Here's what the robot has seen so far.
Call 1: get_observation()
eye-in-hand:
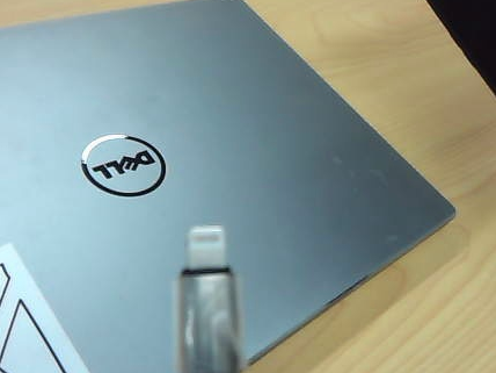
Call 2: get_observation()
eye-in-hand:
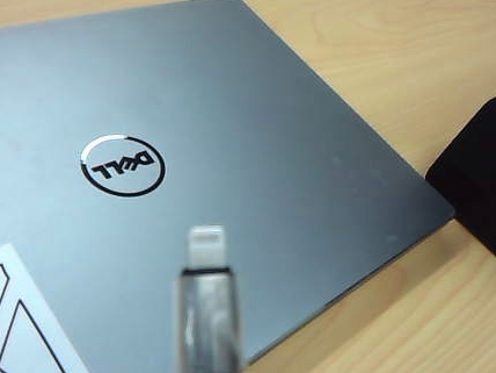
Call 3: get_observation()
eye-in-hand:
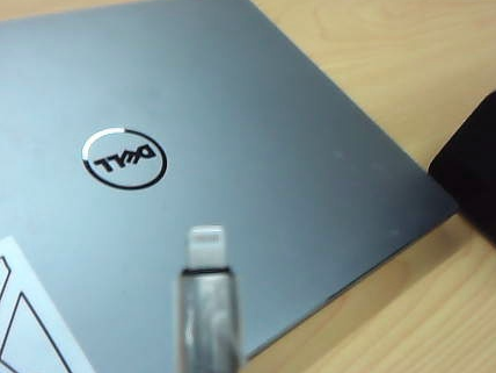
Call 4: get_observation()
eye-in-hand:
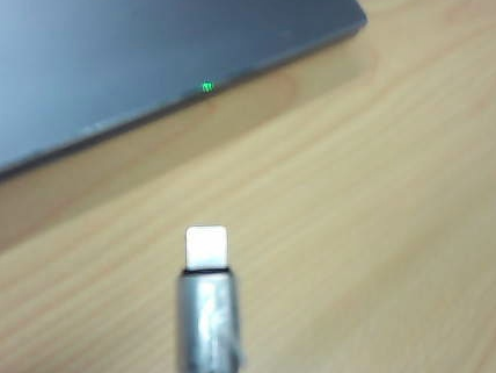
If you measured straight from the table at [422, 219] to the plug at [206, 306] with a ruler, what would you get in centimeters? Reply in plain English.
The real-world distance between the table at [422, 219] and the plug at [206, 306] is approximately 19 cm.
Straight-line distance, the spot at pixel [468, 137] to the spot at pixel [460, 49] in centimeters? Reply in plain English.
Between the spot at pixel [468, 137] and the spot at pixel [460, 49], the distance is 7 cm.
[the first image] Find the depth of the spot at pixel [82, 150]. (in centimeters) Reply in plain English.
The camera depth at the spot at pixel [82, 150] is 26 cm.
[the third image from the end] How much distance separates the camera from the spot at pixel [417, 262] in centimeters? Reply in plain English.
Looking through the camera, the spot at pixel [417, 262] is about 31 cm away.
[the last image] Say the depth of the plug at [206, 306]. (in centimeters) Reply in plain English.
The plug at [206, 306] sits 8 cm from the camera.
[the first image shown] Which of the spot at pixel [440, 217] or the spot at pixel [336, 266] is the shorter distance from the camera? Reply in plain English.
Between the spot at pixel [440, 217] and the spot at pixel [336, 266], the lens is nearest to the spot at pixel [336, 266].
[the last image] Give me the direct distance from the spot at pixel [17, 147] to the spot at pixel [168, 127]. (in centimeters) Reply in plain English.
A straight line from the spot at pixel [17, 147] to the spot at pixel [168, 127] would be 6 cm long.
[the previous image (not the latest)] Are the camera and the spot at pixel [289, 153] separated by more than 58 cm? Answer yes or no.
no
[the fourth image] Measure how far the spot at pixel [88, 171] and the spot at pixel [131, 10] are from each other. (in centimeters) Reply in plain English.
The vector from the spot at pixel [88, 171] to the spot at pixel [131, 10] has a length of 6 cm.
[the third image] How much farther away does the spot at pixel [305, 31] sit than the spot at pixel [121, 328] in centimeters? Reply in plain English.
The front-to-back separation from the spot at pixel [121, 328] back to the spot at pixel [305, 31] is 22 cm.
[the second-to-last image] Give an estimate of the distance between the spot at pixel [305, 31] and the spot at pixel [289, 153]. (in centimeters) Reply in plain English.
Measured point to point, the spot at pixel [305, 31] and the spot at pixel [289, 153] are 17 cm apart.
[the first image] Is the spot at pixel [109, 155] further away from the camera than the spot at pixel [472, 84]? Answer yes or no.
no
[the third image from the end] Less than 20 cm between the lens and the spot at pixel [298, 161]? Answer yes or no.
no
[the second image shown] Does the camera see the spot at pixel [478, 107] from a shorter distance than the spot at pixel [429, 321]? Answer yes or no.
no
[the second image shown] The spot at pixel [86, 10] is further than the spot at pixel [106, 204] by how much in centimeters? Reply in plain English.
The difference in camera distance, the spot at pixel [86, 10] minus the spot at pixel [106, 204], is 13 cm.
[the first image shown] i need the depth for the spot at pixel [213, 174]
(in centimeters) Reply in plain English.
Along the camera's viewing axis, the spot at pixel [213, 174] is 28 cm out.
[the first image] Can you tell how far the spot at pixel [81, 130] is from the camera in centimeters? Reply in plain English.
The spot at pixel [81, 130] is at a depth of 27 cm.
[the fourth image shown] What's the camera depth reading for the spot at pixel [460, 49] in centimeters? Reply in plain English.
The z-distance from the camera to the spot at pixel [460, 49] is 33 cm.
